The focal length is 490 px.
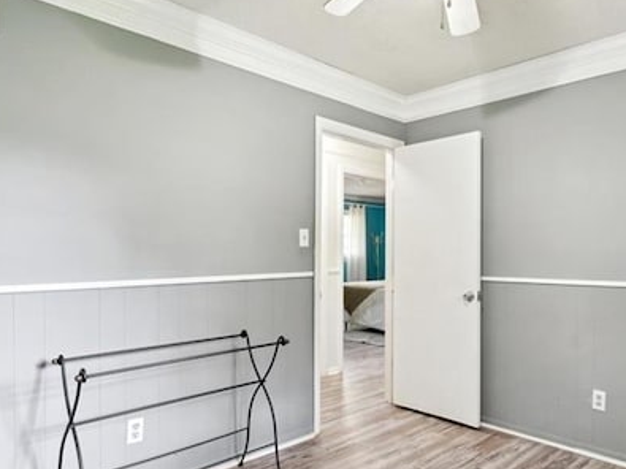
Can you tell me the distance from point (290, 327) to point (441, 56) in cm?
196

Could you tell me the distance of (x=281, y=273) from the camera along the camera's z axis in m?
3.08

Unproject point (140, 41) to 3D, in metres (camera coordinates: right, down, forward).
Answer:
(-0.86, -0.97, 2.48)

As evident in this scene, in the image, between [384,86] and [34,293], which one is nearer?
[34,293]

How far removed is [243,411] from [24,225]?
1535 millimetres

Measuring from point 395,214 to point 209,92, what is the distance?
1765mm

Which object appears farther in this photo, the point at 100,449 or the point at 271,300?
the point at 271,300

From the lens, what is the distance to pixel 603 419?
2840mm

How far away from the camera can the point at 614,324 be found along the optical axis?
110 inches

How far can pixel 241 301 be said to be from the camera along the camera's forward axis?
288 centimetres

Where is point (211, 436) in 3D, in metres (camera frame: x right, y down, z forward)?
(-0.54, 1.09, 2.75)

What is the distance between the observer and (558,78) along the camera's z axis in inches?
119

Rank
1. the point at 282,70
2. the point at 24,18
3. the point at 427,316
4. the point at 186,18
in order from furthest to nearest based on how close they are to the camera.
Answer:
the point at 427,316 → the point at 282,70 → the point at 186,18 → the point at 24,18

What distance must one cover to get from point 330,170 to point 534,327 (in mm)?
2469

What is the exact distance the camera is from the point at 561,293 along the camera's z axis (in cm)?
302

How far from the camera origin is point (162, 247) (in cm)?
256

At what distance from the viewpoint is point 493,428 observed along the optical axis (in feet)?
10.9

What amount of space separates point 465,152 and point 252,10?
171cm

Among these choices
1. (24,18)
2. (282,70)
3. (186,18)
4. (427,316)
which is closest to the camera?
(24,18)

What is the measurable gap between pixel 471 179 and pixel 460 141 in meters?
0.29

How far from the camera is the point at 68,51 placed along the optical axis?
2252 mm

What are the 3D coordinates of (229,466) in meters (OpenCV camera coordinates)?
(-0.46, 1.29, 2.81)

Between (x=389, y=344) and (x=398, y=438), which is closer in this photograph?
(x=398, y=438)
